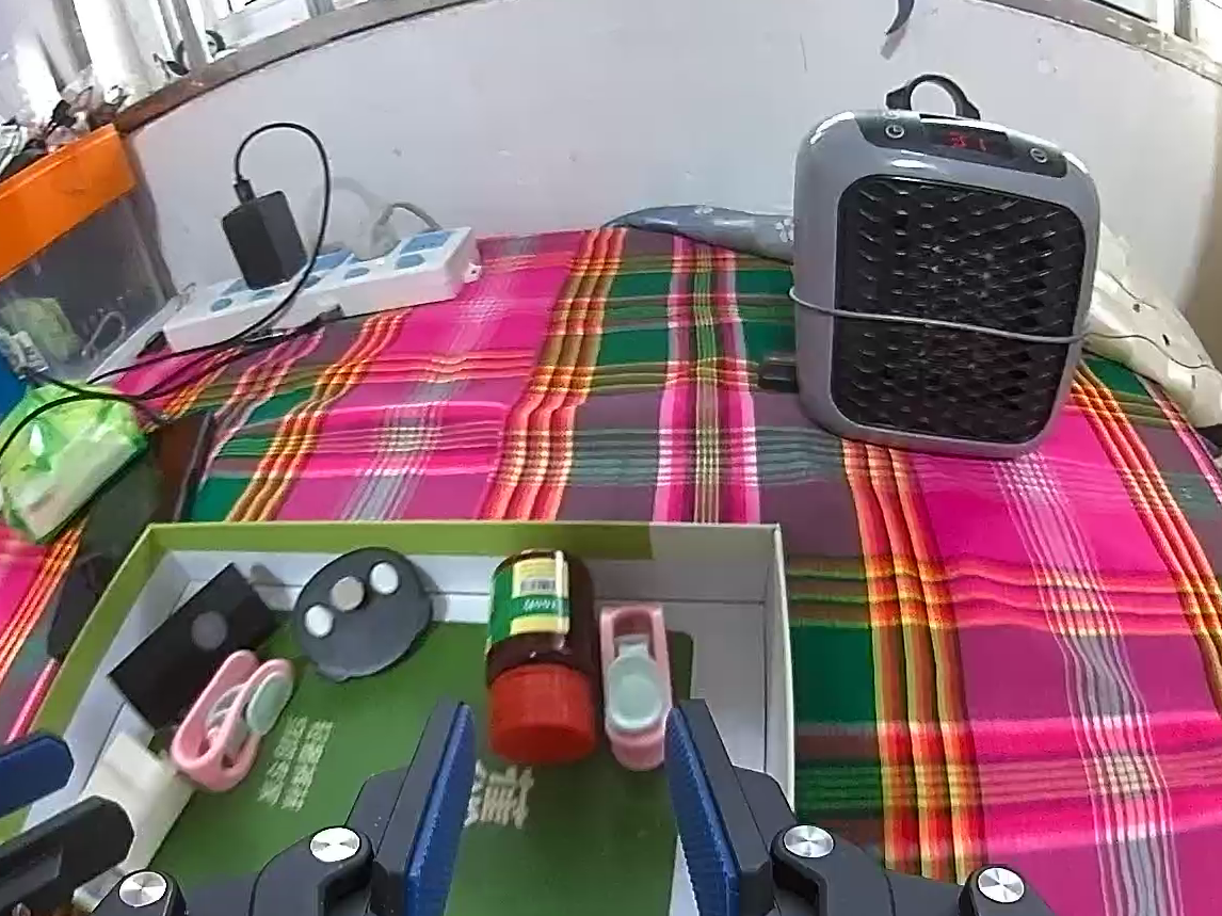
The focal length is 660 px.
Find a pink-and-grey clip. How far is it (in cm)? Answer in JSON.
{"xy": [634, 691], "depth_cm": 16.3}
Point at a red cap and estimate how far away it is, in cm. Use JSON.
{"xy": [542, 717], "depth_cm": 15.6}
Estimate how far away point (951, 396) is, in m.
0.205
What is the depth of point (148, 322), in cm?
53.3
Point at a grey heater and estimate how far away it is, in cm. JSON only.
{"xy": [941, 263], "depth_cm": 17.6}
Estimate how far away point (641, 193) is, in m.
0.430
